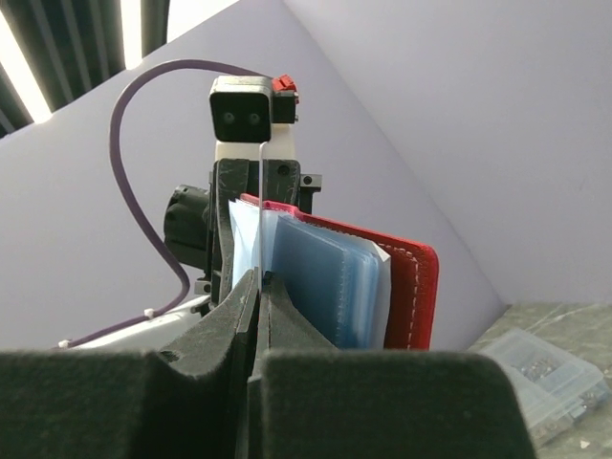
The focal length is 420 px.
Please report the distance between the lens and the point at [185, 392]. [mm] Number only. 43
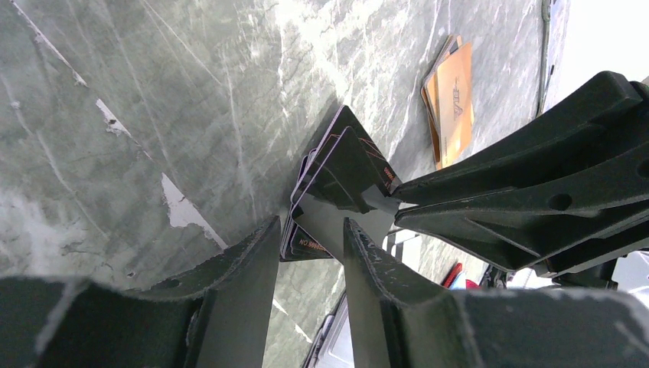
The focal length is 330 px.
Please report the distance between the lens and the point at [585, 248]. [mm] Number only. 177
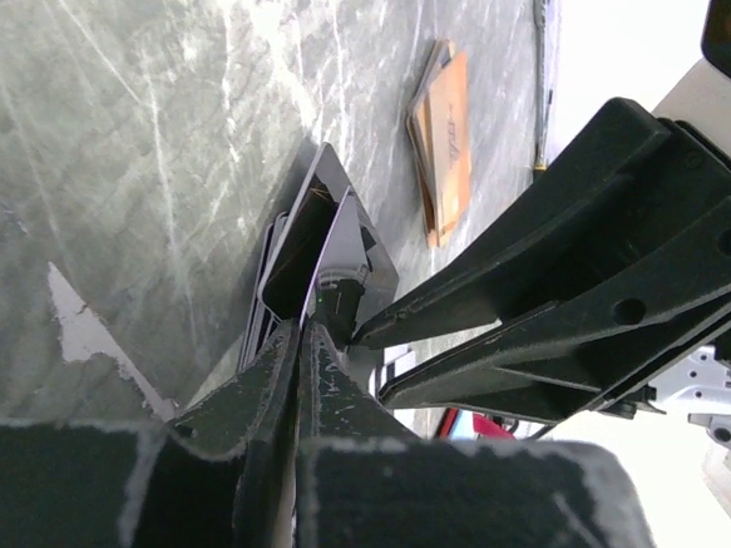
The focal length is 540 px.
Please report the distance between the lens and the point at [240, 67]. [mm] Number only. 134
